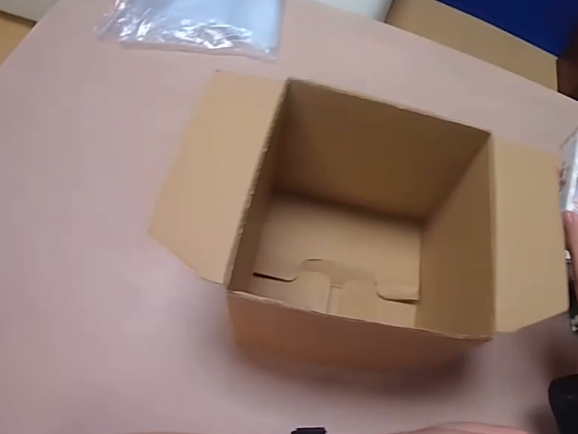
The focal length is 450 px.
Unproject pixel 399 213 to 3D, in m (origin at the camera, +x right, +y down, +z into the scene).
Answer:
(0.105, -0.003, 0.423)

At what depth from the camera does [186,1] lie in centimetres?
50.2

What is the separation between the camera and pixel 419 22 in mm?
1658

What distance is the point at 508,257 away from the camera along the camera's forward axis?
252 millimetres

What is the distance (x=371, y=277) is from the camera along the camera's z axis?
1.283 feet

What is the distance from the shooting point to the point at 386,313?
382mm

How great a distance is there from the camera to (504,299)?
0.24 metres

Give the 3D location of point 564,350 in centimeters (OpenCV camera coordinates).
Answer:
(26.7, 14.2, 37.9)

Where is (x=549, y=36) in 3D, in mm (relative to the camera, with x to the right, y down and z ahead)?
(1122, -801, 1631)

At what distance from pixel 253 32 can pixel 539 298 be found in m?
0.41

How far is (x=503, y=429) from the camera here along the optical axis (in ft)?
0.95

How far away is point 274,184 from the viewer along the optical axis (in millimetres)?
402

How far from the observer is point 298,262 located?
0.39m
